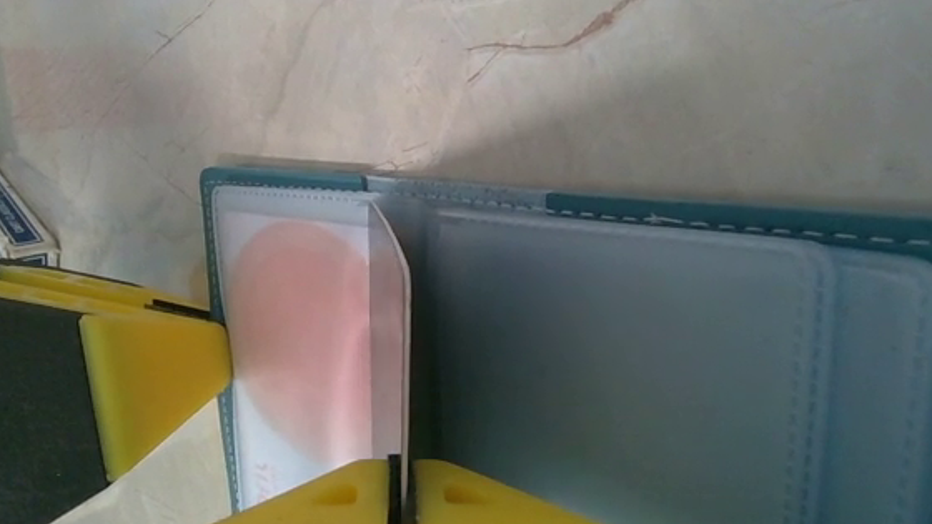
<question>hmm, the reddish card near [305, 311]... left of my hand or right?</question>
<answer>Left.</answer>
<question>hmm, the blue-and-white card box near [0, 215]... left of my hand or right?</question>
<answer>Left.</answer>
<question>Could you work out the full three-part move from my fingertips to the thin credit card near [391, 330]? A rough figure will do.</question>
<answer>Left: 0 centimetres, up: 0 centimetres, forward: 4 centimetres.</answer>
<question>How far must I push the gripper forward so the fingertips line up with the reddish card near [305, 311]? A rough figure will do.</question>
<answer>~5 centimetres.</answer>
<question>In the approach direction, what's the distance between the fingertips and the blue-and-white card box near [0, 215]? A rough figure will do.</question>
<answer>~19 centimetres.</answer>
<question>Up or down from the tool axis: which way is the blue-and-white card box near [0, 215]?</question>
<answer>Down.</answer>
